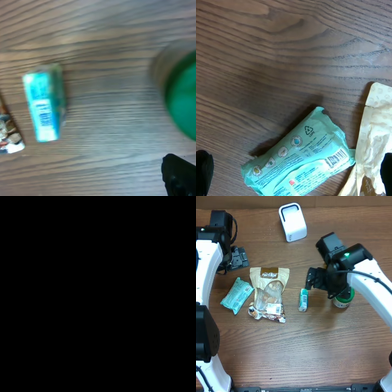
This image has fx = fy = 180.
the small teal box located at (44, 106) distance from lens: 0.174 m
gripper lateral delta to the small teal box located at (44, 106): 0.033 m left
